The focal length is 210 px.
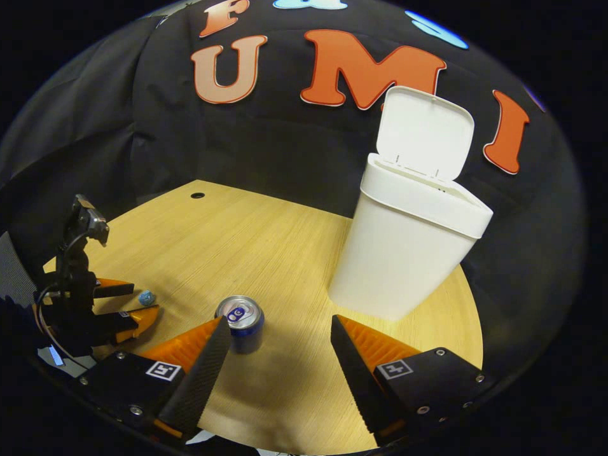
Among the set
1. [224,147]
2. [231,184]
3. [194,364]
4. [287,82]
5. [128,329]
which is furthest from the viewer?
[231,184]

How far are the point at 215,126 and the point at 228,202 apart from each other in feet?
1.038

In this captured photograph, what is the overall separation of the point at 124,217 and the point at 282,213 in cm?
52.0

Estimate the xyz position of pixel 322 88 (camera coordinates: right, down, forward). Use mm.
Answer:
(62, -403, 403)

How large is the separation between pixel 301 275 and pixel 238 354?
0.227m

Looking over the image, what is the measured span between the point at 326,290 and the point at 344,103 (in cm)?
50.6

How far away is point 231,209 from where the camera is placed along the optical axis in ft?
1.966

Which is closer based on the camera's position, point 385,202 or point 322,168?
point 385,202

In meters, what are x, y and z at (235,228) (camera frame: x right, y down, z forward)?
(-0.183, -0.001, 0.524)

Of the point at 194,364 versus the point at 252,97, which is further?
the point at 252,97

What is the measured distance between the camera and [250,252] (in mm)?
454

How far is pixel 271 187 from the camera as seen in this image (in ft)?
2.263

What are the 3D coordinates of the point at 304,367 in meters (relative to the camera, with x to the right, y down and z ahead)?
(0.009, 0.244, 0.245)

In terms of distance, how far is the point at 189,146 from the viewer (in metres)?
0.646

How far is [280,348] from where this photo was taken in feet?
0.884

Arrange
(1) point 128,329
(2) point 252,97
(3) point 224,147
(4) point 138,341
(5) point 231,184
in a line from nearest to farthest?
(1) point 128,329 < (4) point 138,341 < (2) point 252,97 < (3) point 224,147 < (5) point 231,184

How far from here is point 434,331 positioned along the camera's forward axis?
13.13 inches

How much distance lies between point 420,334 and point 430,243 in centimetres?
26.7

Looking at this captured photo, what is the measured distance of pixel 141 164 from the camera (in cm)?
56.2

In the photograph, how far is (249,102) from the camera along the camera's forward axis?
1.572 feet

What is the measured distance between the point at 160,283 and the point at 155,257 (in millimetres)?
89

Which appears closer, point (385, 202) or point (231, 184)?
point (385, 202)

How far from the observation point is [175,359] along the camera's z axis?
0.070m
